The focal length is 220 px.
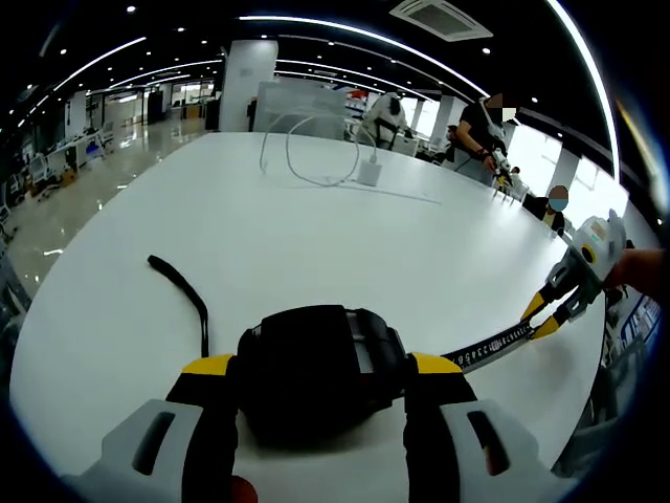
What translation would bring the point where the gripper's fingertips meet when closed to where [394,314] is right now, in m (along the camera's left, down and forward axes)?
(-0.060, 0.002, 0.092)

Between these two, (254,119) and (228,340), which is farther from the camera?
(254,119)

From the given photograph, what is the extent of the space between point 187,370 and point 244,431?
0.211 ft

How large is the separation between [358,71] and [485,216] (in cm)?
633.4

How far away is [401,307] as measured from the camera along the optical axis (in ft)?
0.710

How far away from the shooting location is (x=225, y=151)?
547 millimetres

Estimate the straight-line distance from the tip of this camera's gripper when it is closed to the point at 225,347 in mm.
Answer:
91

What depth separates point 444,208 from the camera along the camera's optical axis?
50.1 centimetres

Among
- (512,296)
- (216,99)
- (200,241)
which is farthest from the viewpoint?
(216,99)

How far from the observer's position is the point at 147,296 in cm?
15.7

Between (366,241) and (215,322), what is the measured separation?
21.4cm

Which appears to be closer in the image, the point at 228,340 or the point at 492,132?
the point at 228,340

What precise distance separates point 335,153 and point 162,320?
0.699 meters

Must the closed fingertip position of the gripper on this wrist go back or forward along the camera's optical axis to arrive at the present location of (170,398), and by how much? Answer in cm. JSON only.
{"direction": "back", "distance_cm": 5.9}

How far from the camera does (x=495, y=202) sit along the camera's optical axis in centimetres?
82.0

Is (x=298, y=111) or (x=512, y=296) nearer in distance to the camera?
(x=512, y=296)

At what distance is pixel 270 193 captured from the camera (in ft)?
1.190

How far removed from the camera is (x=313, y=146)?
738 millimetres

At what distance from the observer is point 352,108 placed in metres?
4.988

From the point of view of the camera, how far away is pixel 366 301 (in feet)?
0.707

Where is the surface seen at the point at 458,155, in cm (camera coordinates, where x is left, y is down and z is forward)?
(-83.2, -63.5, 116.3)

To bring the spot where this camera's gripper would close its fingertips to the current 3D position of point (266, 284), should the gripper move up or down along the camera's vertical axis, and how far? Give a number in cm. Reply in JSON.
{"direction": "up", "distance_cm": 2.9}

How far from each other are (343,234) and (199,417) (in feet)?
0.898

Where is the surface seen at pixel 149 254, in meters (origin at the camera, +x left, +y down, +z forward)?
(0.213, 0.001, 0.197)

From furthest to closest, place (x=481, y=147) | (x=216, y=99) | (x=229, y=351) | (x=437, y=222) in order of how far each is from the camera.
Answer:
(x=216, y=99), (x=481, y=147), (x=437, y=222), (x=229, y=351)

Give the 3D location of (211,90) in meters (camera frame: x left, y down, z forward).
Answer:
(2.942, -4.063, 3.824)

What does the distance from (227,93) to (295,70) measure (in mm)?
2191
